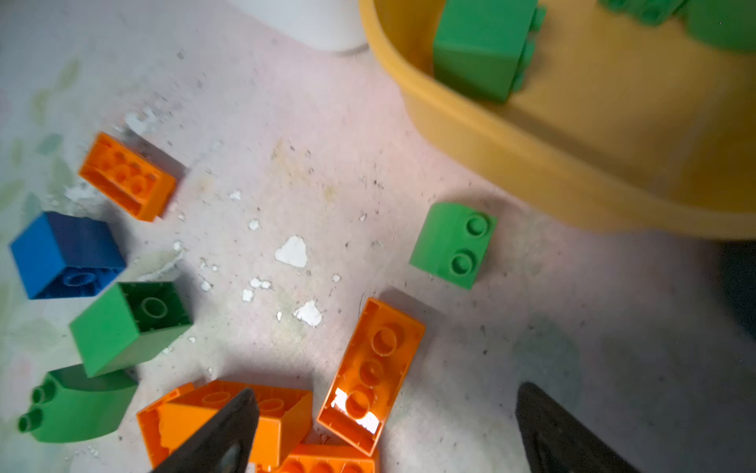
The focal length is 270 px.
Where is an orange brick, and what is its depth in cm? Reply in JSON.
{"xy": [387, 337], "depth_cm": 13.5}
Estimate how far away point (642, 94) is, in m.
0.13
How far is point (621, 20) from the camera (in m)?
0.14
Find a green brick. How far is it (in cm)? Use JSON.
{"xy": [132, 322], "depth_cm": 13.9}
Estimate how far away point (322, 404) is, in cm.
14.8
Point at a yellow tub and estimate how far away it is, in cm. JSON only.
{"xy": [620, 142], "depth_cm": 13.0}
